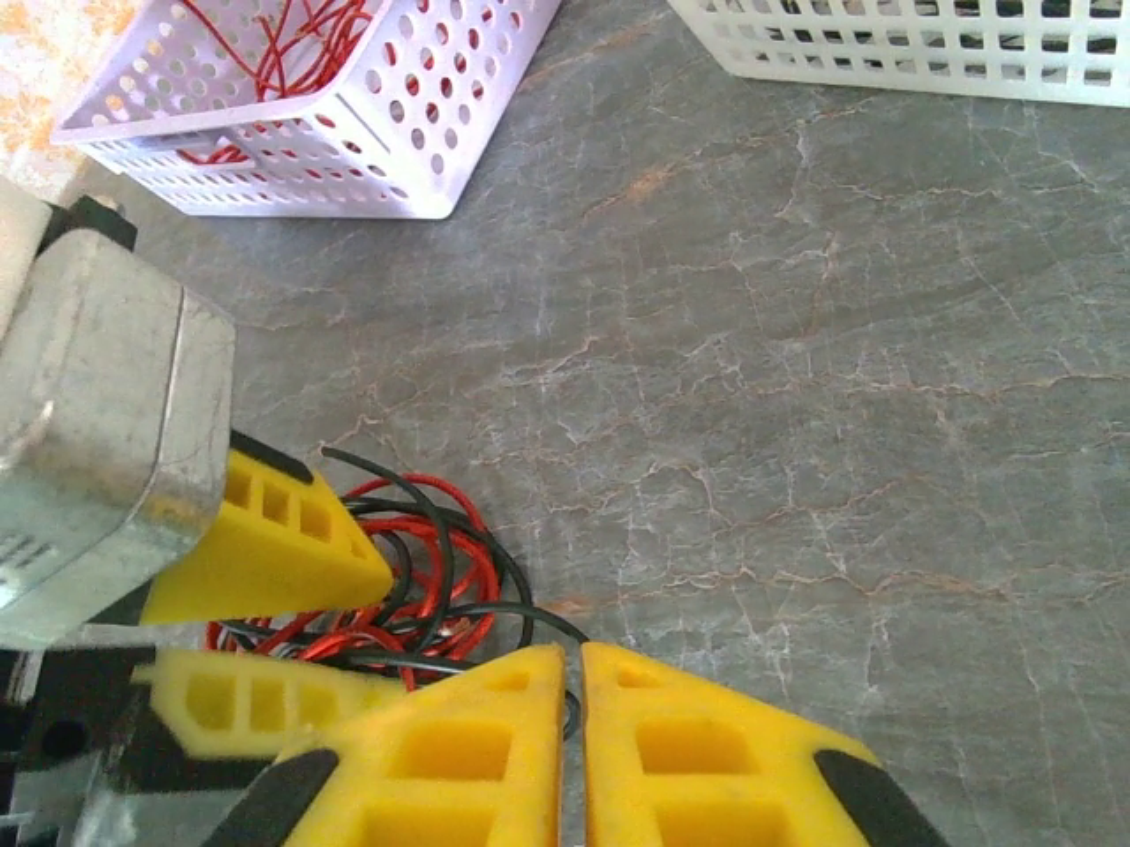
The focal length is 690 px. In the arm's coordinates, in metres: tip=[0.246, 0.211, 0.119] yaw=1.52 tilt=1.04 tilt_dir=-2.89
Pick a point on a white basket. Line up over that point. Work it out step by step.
White basket: pixel (391, 140)
Spot straight below the gripper: (762, 736)
Offset right in the picture ≈ -0.106 m
Offset up in the picture ≈ 0.222 m
Picture right, in the arm's axes = (cos(yaw), sin(yaw)) = (cos(1.52), sin(1.52)) = (0.051, 0.999)
Picture up, in the arm's axes = (-sin(yaw), cos(yaw)) = (-0.999, 0.051)
Move = offset right · picture right + offset up · picture up = -0.106 · (0.051, 0.999) + 0.222 · (-0.999, 0.051) = (-0.227, -0.095) m
Target = tip + move = (0.246, 0.211) + (-0.227, -0.095) = (0.019, 0.116) m
Length of the move = √((-0.227)² + (-0.095)²) = 0.246 m
Lined up already (within 0.02 m)? 0.246 ≥ 0.02, so no
